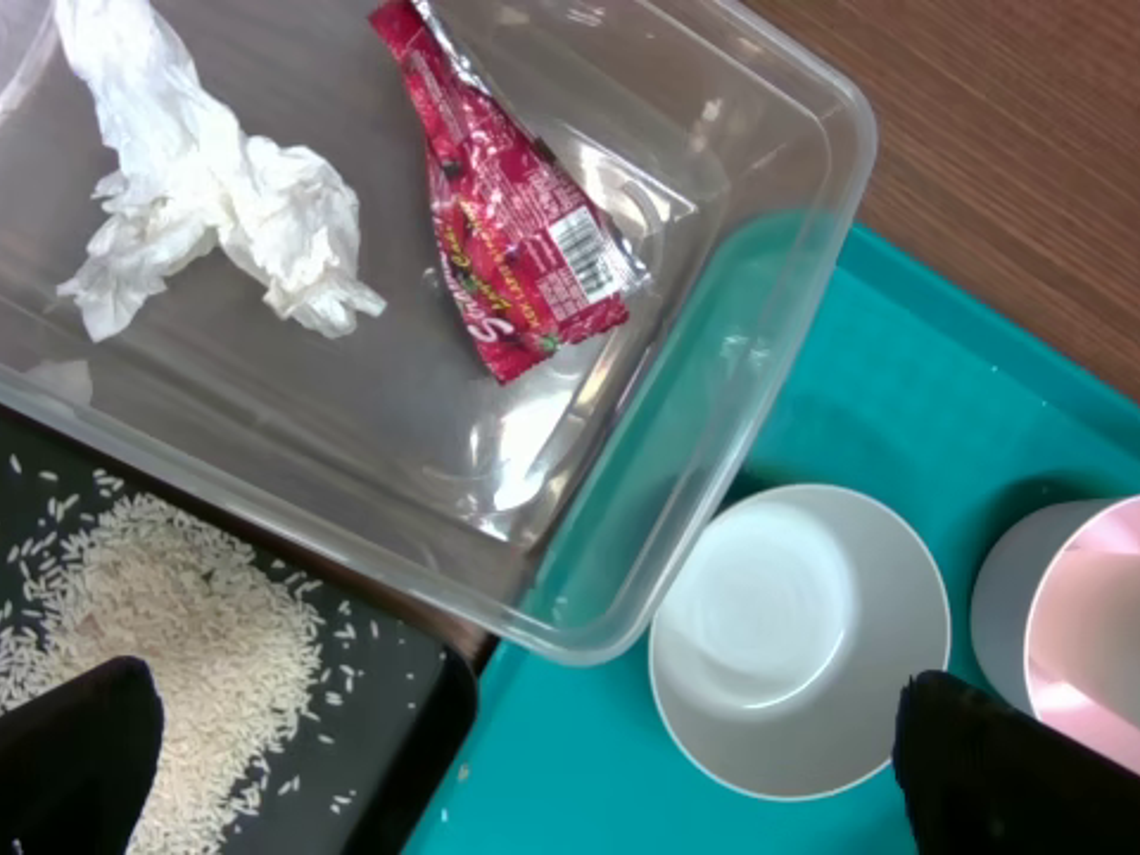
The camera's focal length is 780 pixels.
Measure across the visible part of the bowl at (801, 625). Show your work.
True span: about 12.3 cm
Edge pixels: (716, 780), (880, 504)
Apparent span = sqrt((880 - 716)^2 + (780 - 504)^2) = 321 px
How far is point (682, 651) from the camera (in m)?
0.323
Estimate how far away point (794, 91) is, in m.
0.227
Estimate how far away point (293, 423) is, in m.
0.300
